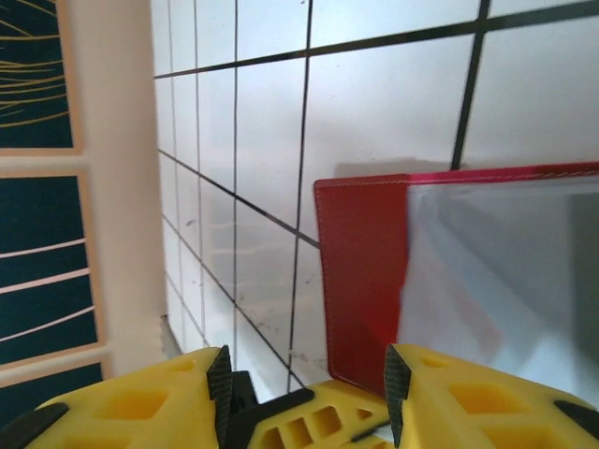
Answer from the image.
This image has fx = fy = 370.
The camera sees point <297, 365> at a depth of 0.245 m.
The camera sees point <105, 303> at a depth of 0.652 m.
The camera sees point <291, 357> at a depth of 0.251 m.
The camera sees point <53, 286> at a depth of 0.602 m.
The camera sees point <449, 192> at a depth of 0.126 m.
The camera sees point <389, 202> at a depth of 0.148 m.
